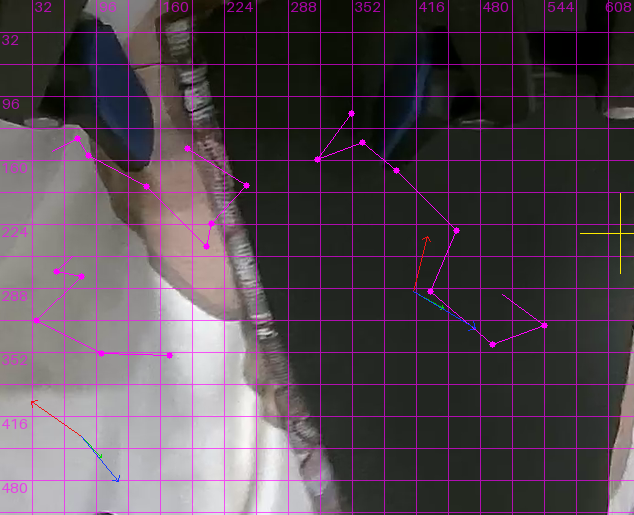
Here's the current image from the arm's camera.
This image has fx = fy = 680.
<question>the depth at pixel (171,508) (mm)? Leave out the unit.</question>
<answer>185</answer>
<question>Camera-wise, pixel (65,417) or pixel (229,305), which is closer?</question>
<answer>pixel (65,417)</answer>
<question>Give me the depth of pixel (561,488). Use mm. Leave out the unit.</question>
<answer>389</answer>
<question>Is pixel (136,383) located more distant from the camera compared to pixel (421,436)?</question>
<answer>no</answer>
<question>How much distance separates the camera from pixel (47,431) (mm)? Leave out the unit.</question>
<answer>143</answer>
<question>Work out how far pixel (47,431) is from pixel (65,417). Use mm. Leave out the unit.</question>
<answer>5</answer>
